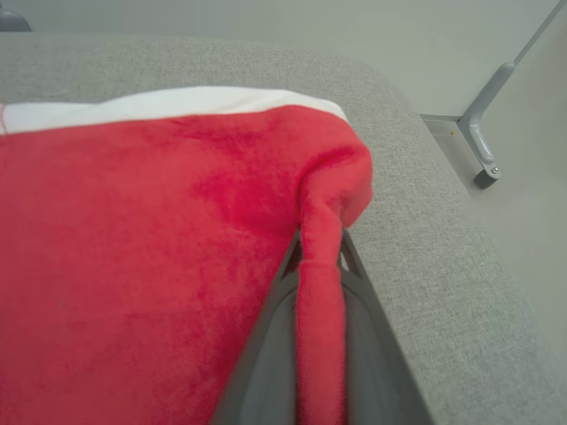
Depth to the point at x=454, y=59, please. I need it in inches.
Estimated at 25.1 in.
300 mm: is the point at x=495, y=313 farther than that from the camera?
No
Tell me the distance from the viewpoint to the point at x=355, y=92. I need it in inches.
The point at x=355, y=92 sits about 10.3 in away.
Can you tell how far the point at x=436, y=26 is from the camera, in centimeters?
I'd estimate 56.3 cm.
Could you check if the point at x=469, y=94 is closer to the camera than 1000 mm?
Yes
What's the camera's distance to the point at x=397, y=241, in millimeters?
I'd say 171 mm.
